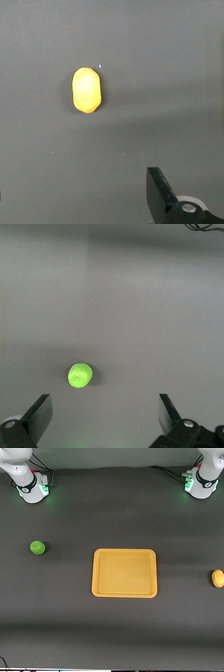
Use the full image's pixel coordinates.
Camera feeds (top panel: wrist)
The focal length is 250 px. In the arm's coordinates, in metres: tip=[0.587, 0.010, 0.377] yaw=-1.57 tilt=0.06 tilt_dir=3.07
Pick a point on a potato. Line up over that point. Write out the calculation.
Potato: pixel (87, 90)
Going straight down, the gripper lands at: (85, 96)
Offset right in the picture ≈ 0.004 m
Offset up in the picture ≈ 0.012 m
Picture right, in the arm's axes = (cos(yaw), sin(yaw)) = (cos(-1.57), sin(-1.57)) = (0.001, -1.000)
Picture up, in the arm's axes = (-sin(yaw), cos(yaw)) = (1.000, 0.001)
Move = offset right × picture right + offset up × picture up = 0.004 × (0.001, -1.000) + 0.012 × (1.000, 0.001) = (0.012, -0.004) m
Goal = tip + move = (0.587, 0.010) + (0.012, -0.004) = (0.599, 0.006) m
Length of the move = √(0.012² + (-0.004)²) = 0.013 m
Lined up before the move (within 0.02 m)? 0.013 < 0.02, so yes
